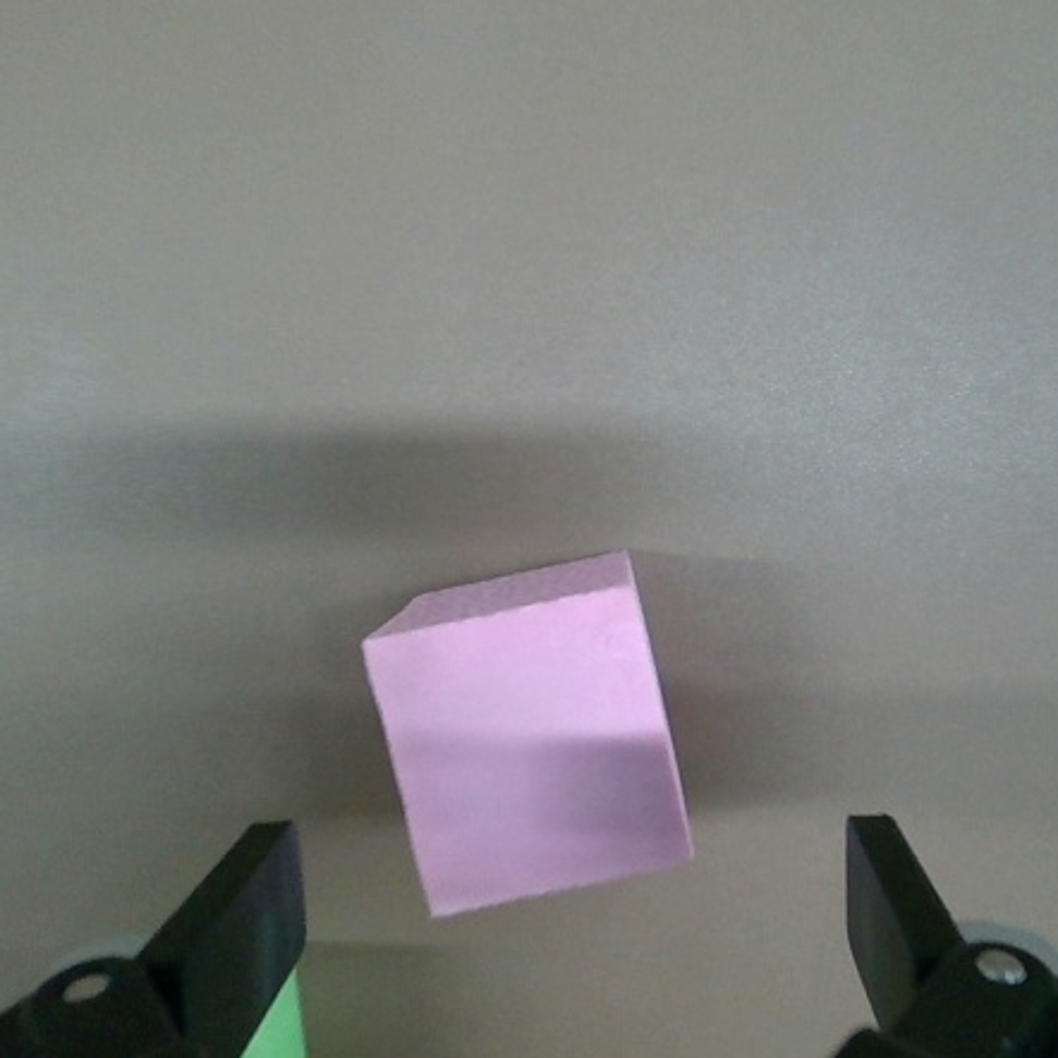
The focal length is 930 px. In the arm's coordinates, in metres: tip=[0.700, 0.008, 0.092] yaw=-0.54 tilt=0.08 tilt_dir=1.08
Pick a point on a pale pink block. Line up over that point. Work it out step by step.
Pale pink block: at (513, 683)
Going straight down, the gripper lands at: (586, 766)
Gap right in the image ~ -0.015 m
Gap up in the image ~ 0.018 m
Image right, in the arm's axes = (cos(yaw), sin(yaw)) = (cos(-0.54), sin(-0.54)) = (0.858, -0.514)
Image up, in the arm's axes = (-sin(yaw), cos(yaw)) = (0.514, 0.858)
Move = gap right * image right + gap up * image up = -0.015 * (0.858, -0.514) + 0.018 * (0.514, 0.858) = (-0.004, 0.023) m
Target = tip + move = (0.700, 0.008) + (-0.004, 0.023) = (0.696, 0.031) m
Length of the move = sqrt((-0.004)**2 + 0.023**2) = 0.023 m
Already lined up (within 0.02 m)? 0.023 >= 0.02, so no
